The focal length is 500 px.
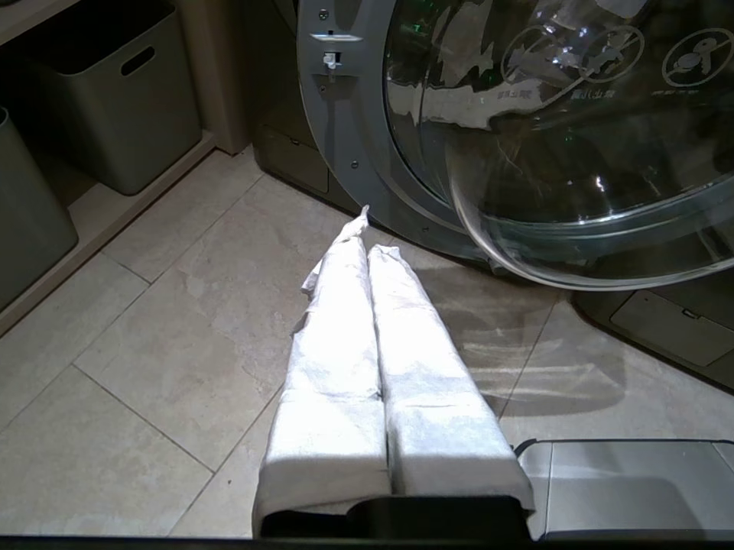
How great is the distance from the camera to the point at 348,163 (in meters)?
0.530

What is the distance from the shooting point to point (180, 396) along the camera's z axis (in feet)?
2.824

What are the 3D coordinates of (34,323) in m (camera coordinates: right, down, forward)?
(-0.653, 0.095, 0.920)

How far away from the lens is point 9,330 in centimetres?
91.0

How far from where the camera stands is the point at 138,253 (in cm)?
102.1

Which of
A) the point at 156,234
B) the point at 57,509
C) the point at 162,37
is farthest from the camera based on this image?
the point at 156,234

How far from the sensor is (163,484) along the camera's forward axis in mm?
779

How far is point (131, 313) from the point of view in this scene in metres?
0.943

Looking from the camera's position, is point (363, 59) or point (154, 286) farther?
point (154, 286)

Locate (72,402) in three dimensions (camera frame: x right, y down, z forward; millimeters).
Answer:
(-527, 228, 843)

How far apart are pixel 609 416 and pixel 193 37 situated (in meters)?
1.023

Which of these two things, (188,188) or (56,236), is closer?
(56,236)

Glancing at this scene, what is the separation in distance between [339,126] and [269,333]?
540mm

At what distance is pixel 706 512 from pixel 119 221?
1074 millimetres

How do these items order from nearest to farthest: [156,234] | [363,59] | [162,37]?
[363,59]
[162,37]
[156,234]

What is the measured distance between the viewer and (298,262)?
1.032 m

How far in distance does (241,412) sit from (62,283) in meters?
0.478

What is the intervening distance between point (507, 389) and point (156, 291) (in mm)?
695

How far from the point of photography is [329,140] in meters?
0.504

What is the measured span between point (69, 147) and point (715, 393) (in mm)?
1335

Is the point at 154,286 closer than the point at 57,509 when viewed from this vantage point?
No

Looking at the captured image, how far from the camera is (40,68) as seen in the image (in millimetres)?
797

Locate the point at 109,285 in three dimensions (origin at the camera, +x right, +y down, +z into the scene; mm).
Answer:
(-526, 21, 975)
